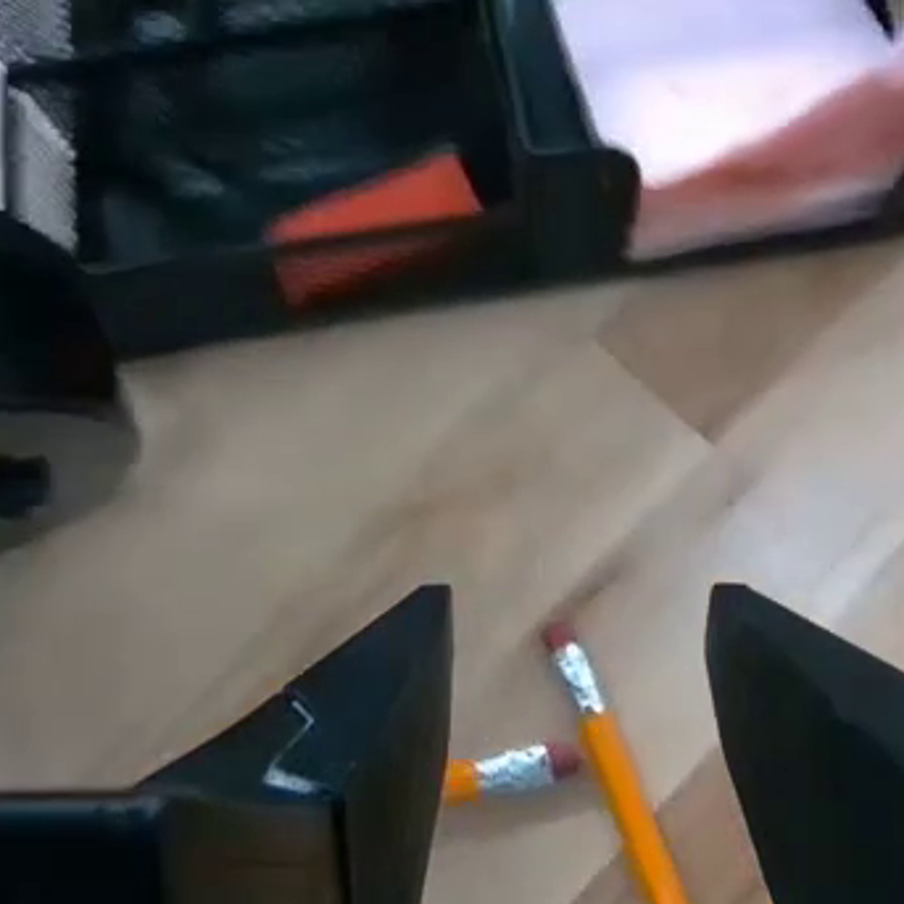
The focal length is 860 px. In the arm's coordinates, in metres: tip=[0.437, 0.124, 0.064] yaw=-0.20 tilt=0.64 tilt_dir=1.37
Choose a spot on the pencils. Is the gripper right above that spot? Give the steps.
Pencils: at (618, 789)
Spot straight below the gripper: (571, 673)
Gap right in the image: about 0.009 m
Gap up in the image: about -0.023 m
Image right, in the arm's axes = (cos(yaw), sin(yaw)) = (cos(-0.20), sin(-0.20)) = (0.980, -0.199)
Image up, in the arm's axes = (-sin(yaw), cos(yaw)) = (0.199, 0.980)
Move = gap right * image right + gap up * image up = 0.009 * (0.980, -0.199) + (-0.023) * (0.199, 0.980) = (0.004, -0.024) m
Target = tip + move = (0.437, 0.124) + (0.004, -0.024) = (0.441, 0.100) m
Length of the move = sqrt(0.004^2 + (-0.024)^2) = 0.024 m
Lined up (within 0.02 m)? 0.024 >= 0.02, so no
